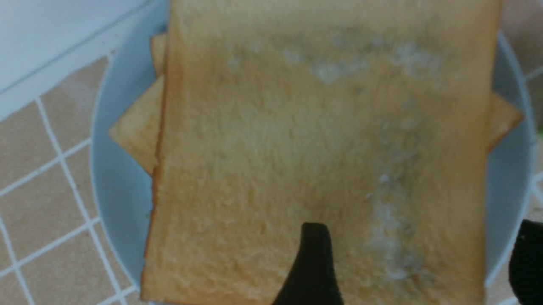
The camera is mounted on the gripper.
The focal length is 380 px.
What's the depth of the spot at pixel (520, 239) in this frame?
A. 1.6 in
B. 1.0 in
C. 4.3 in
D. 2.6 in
C. 4.3 in
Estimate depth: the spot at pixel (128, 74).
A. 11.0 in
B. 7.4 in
B. 7.4 in
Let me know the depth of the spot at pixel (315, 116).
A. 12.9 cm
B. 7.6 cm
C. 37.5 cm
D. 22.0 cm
A. 12.9 cm
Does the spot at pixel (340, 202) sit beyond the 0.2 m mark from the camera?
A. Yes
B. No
B. No
